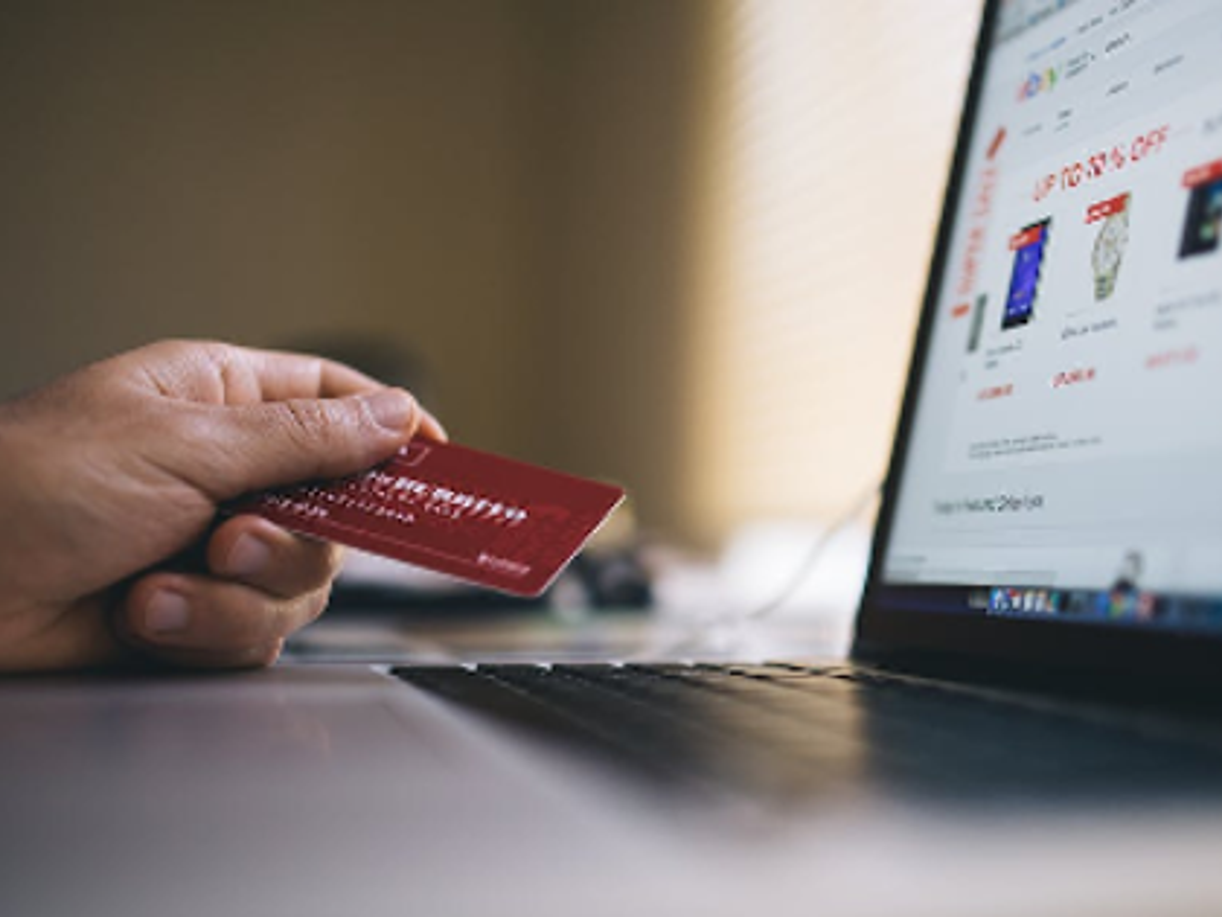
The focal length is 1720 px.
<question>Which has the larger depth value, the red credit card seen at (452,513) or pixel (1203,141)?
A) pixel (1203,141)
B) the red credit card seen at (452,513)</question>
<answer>B</answer>
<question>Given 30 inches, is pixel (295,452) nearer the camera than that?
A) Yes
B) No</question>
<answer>A</answer>
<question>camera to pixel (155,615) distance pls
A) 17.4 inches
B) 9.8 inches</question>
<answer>A</answer>
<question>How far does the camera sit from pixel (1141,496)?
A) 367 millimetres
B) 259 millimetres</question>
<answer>A</answer>
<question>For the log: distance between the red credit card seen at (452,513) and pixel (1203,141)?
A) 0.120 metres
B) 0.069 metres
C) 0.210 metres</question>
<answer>C</answer>
